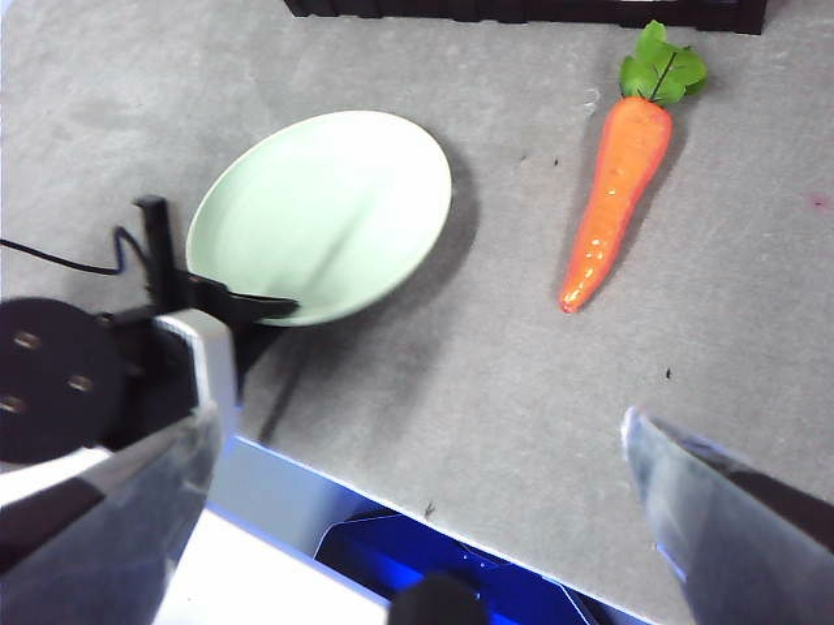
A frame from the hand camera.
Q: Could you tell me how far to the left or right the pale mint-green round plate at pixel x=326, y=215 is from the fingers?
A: Probably 3.0 in left.
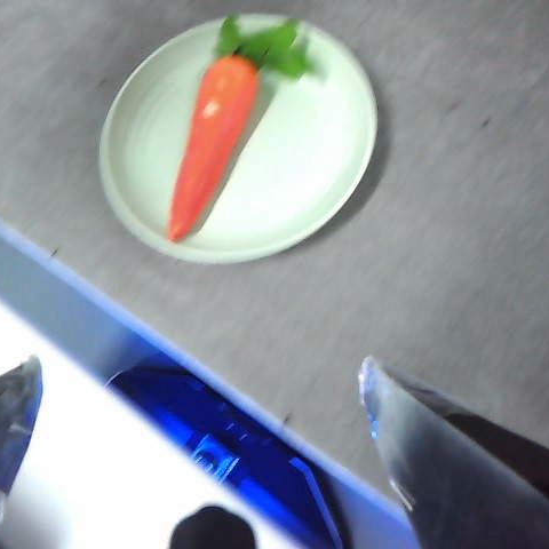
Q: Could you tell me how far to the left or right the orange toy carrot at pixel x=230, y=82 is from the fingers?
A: Probably 0.7 in right.
